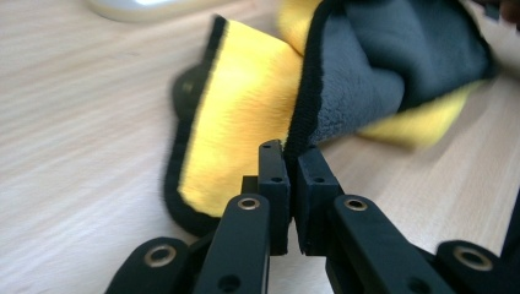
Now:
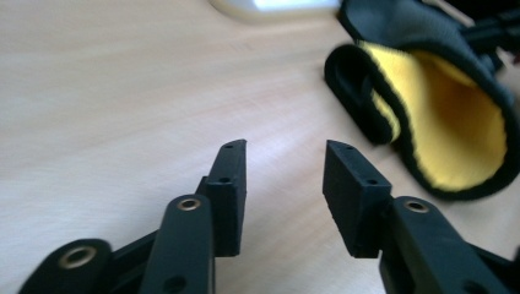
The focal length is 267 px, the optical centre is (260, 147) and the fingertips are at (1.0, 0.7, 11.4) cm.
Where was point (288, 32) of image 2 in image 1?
[188, 24]
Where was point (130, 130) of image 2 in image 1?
out of view
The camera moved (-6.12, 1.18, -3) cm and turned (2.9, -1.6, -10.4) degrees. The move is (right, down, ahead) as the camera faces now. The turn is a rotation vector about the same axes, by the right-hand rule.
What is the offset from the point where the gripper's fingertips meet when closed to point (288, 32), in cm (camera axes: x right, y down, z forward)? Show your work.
In image 1: (188, 24)
Lens distortion: small
Corrected for the turn = (188, 24) rotated by (-2.9, 1.6, 10.4) degrees = (219, 31)
Shift in x = 219 - 288 = -69 px
Pixels from centre = 219 - 260 = -41 px
Depth = (focal length × move right - pixels from centre × move ahead) / shift = (267 × (-6.12) - (-41) × (-3)) / (-69) = (-1634.04 - 123) / (-69) = -1757.04 / (-69) = 25.5 cm
Right of the camera = (x - centre x) × depth / focal length = (288 - 260) × 25.5 / 267 = 2.7 cm
Down from the camera = (y - centre y) × depth / focal length = (32 - 147) × 25.5 / 267 = -11.0 cm
From the fingertips = (right, down, depth) - fingertips = (2.7, -11.0, 25.5) - (1.0, 0.7, 11.4) = (1.7, -11.7, 14.1) cm
Would closing now pinch that exact spot? no
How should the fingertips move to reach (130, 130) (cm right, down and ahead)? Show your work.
In image 1: out of view, so can't triangulate
Estimated depth ≈ 14.4 cm
Right of the camera = (x - centre x) × depth / focal length = (130 - 260) × 14.4 / 267 = -7.0 cm
Down from the camera = (y - centre y) × depth / focal length = (130 - 147) × 14.4 / 267 = -0.9 cm
From the fingertips = (right, down, depth) - fingertips = (-7.0, -0.9, 14.4) - (1.0, 0.7, 11.4) = (-8.0, -1.6, 3.0) cm
Would closing now pinch that exact spot? no
